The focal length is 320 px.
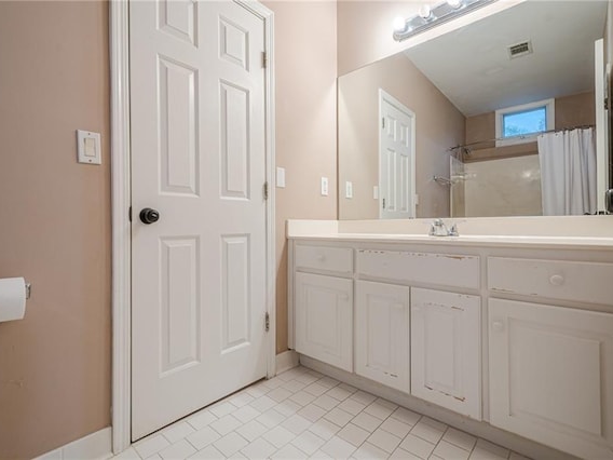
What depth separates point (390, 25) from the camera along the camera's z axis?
2.04m

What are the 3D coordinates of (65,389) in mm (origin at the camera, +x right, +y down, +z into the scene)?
(-835, 550, 1065)

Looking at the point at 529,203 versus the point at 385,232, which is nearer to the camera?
the point at 529,203

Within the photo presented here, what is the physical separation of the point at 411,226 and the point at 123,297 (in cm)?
156

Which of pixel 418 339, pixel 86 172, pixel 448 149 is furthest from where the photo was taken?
pixel 448 149

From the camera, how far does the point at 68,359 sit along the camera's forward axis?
42.2 inches

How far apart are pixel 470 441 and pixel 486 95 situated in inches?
64.8

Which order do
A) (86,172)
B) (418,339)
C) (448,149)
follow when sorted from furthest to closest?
(448,149)
(418,339)
(86,172)

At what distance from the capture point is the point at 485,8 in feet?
5.60

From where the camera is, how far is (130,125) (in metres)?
1.21

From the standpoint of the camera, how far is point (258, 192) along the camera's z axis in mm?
1732

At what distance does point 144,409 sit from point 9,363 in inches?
19.9

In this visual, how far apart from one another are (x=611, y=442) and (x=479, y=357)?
39cm

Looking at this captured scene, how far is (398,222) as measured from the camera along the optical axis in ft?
6.55

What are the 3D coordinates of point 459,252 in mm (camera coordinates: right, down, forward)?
(608, 88, 1286)

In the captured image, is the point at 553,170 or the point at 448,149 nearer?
the point at 553,170

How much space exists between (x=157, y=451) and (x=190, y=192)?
1.04 m

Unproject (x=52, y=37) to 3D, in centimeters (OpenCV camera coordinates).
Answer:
(-85, -65, 103)

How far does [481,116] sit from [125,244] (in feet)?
6.04

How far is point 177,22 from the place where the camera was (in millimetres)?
1365

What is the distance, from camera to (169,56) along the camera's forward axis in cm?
133

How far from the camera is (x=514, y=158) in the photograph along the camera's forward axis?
1622mm

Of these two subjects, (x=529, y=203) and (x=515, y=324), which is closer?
(x=515, y=324)
